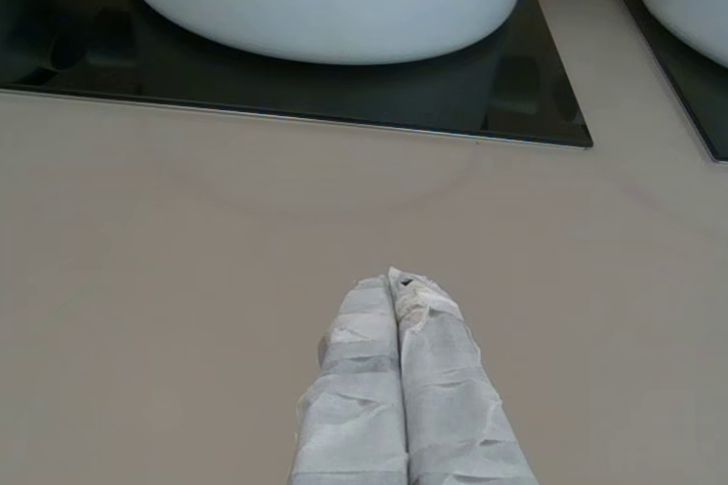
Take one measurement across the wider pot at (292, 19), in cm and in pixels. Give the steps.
Physical span ≈ 25.7 cm
Edges: (167, 19), (507, 19)
Span in the image = 507 - 167 = 340 px
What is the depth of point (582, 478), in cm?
26.3
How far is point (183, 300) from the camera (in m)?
0.307
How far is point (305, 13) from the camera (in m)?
0.412
